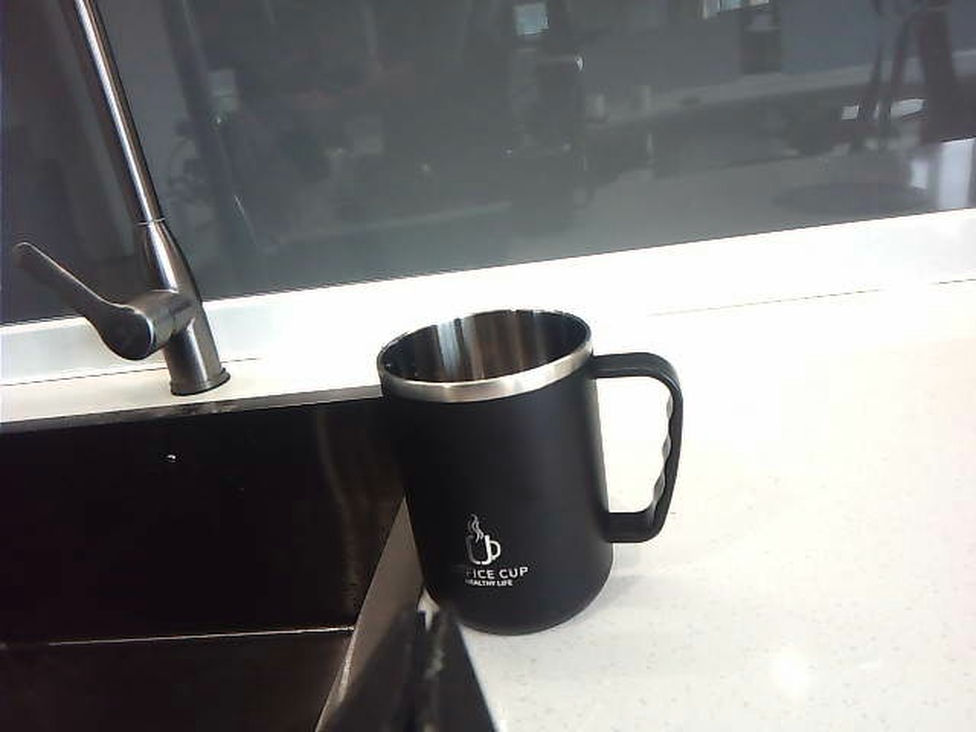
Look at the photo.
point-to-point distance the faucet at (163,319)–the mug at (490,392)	0.394 metres
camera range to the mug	0.231 metres
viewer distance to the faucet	0.531 metres
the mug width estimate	0.108 metres
